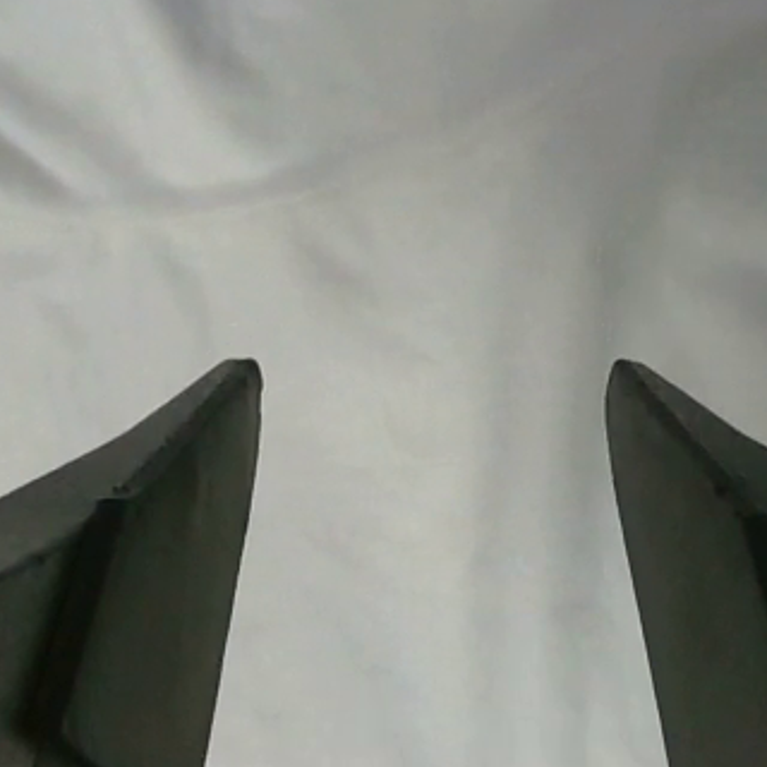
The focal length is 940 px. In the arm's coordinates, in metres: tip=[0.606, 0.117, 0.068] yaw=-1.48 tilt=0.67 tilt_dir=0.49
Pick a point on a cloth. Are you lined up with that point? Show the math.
Cloth: at (435, 46)
Going straight down, the gripper lands at: (510, 284)
Gap right in the picture ≈ -0.016 m
Gap up in the picture ≈ 0.050 m
Picture right, in the arm's axes = (cos(yaw), sin(yaw)) = (cos(-1.48), sin(-1.48)) = (0.091, -0.996)
Picture up, in the arm's axes = (-sin(yaw), cos(yaw)) = (0.996, 0.091)
Move = gap right * picture right + gap up * picture up = -0.016 * (0.091, -0.996) + 0.050 * (0.996, 0.091) = (0.048, 0.020) m
New position = tip + move = (0.606, 0.117) + (0.048, 0.020) = (0.654, 0.137) m
Length of the move = sqrt(0.048^2 + 0.020^2) = 0.052 m
Lined up (within 0.02 m)? 0.052 >= 0.02, so no
